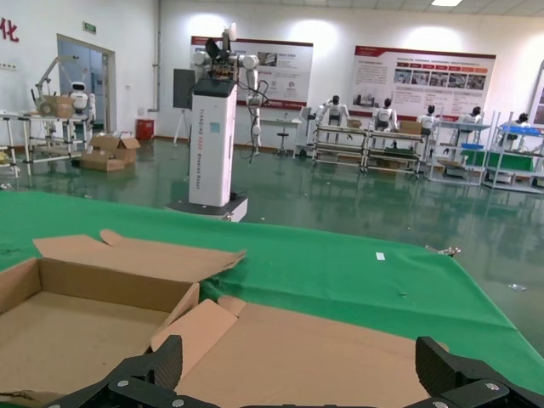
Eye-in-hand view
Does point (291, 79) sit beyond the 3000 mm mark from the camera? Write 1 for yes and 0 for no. 1
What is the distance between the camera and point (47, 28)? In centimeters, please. Estimated at 480.2 cm.
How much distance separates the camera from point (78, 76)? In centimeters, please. Depth: 546.9 cm.
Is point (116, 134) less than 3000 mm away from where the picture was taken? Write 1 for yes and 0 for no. 0
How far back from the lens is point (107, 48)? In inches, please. 227.4 in, roughly.
